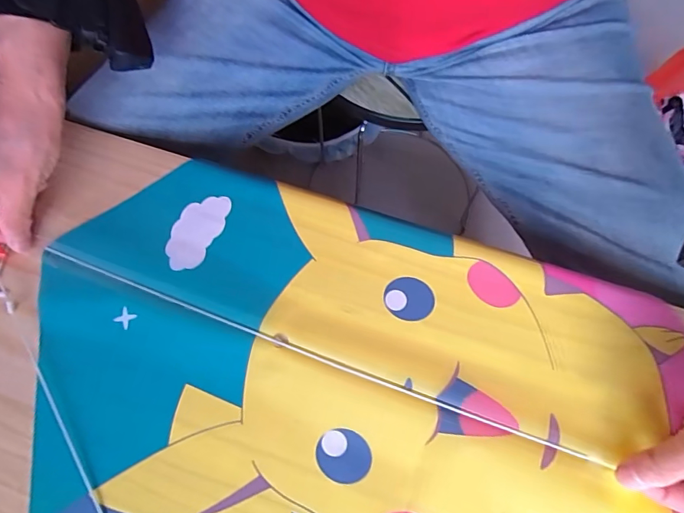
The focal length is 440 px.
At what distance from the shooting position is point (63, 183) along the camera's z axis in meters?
0.377

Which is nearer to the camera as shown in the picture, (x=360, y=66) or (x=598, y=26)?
(x=598, y=26)

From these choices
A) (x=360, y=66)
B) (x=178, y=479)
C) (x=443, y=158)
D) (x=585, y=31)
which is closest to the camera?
(x=178, y=479)

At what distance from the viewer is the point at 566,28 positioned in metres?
0.388

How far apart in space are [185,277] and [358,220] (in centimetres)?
14.4

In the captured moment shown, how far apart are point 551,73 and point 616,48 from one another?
6.3 cm

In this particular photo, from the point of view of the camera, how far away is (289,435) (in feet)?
0.984

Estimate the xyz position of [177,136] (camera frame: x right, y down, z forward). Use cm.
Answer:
(-16.4, -12.0, 43.8)

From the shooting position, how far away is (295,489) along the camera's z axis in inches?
11.32

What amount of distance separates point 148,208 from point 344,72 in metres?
0.247

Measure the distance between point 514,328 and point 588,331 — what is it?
0.052 m

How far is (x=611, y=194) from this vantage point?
1.222ft

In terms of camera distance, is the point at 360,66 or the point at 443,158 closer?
the point at 360,66

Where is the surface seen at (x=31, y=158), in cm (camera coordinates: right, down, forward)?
(-22.2, -7.0, 31.3)

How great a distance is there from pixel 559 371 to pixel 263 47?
384 mm

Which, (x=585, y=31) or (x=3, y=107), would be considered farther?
(x=585, y=31)

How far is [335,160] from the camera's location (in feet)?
3.223

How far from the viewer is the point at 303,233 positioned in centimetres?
35.4

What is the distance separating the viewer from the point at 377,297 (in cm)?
33.4

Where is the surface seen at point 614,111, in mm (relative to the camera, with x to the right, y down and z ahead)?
(241, -128, 388)

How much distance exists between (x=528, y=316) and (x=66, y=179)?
0.396 meters

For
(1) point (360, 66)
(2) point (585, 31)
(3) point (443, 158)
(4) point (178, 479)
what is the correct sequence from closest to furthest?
(4) point (178, 479) → (2) point (585, 31) → (1) point (360, 66) → (3) point (443, 158)

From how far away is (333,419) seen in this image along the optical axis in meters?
0.304
